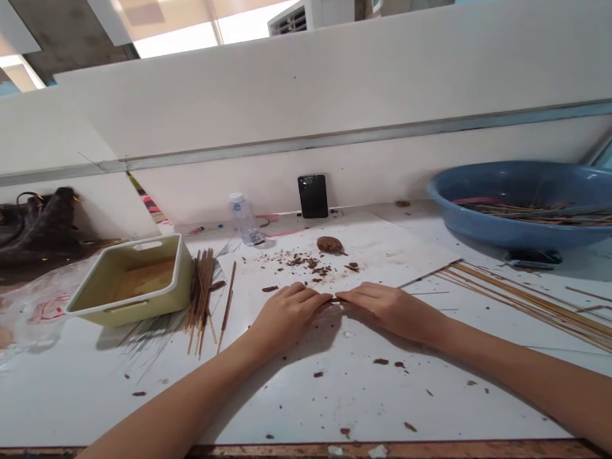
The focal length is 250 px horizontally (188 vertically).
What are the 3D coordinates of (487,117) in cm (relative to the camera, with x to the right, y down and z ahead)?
(40.2, -32.9, 61.5)

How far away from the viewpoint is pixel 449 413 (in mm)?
281

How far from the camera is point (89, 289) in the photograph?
0.500m

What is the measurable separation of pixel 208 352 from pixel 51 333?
1.222 ft

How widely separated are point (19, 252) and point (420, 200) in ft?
3.794

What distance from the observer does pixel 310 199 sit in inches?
27.96

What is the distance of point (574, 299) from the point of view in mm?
435

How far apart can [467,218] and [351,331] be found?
0.411m

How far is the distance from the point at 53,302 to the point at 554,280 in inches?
41.48

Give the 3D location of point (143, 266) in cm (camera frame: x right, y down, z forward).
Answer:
(-41.3, 12.4, 58.7)

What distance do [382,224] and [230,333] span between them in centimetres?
51.1

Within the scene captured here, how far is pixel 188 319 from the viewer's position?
1.443 ft

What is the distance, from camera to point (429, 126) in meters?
0.607

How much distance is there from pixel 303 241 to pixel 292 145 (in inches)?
12.25

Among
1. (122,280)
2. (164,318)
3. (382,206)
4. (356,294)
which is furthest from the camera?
(382,206)

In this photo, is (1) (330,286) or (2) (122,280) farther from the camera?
(2) (122,280)

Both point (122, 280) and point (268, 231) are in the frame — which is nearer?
point (122, 280)

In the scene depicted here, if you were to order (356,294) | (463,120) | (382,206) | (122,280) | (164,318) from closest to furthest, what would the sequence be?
1. (356,294)
2. (164,318)
3. (122,280)
4. (463,120)
5. (382,206)

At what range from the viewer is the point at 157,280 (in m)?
0.566

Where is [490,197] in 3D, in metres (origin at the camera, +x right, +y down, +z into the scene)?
(0.481, -0.108, 0.700)

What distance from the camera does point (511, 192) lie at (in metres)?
0.695

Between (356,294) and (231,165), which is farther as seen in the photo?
(231,165)

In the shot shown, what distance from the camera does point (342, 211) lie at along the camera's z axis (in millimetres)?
794
